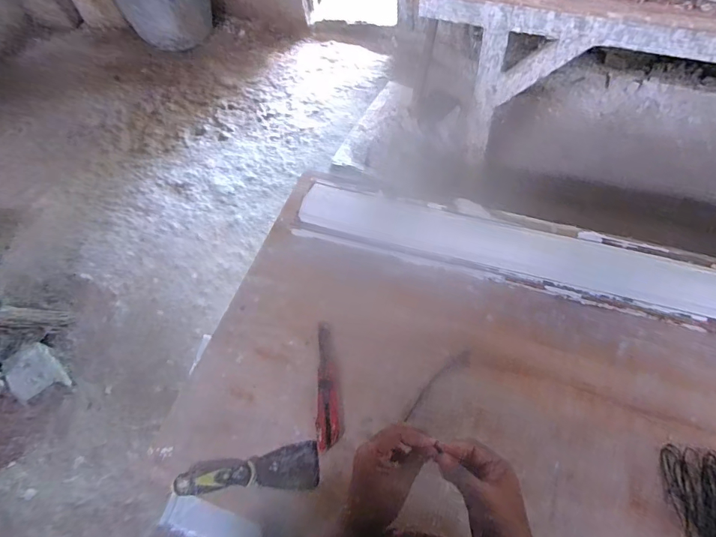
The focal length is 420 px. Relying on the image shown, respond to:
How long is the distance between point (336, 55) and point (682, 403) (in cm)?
240.4

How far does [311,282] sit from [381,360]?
18.0 cm

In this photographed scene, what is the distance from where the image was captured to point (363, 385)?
0.646 m

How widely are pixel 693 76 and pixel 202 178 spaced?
248.9 centimetres

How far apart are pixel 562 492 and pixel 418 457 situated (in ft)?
0.922

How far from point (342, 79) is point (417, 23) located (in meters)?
0.492

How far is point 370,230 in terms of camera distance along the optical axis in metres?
0.752

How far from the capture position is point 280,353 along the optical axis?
0.686 metres

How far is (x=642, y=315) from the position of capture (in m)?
0.641

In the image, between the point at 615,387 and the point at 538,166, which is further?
the point at 538,166

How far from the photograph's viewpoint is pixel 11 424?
4.675 feet

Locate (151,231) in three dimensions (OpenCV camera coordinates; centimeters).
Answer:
(-87.8, -15.9, 185.1)

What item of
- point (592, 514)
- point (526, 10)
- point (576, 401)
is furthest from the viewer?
point (526, 10)

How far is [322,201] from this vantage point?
0.774 m

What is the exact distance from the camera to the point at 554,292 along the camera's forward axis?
0.664 m

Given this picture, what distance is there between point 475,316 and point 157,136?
6.716ft

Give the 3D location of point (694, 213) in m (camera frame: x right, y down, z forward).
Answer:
(1.677, -0.275, 2.019)

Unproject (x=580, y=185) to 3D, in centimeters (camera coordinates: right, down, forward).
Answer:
(121.1, -45.0, 223.2)

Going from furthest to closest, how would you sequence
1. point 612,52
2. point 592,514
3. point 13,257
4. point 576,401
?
point 612,52 → point 13,257 → point 576,401 → point 592,514

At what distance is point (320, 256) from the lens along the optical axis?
74.3 cm

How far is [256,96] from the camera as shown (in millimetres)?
2275

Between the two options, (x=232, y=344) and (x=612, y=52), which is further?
(x=612, y=52)

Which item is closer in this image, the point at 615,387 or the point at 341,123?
the point at 615,387
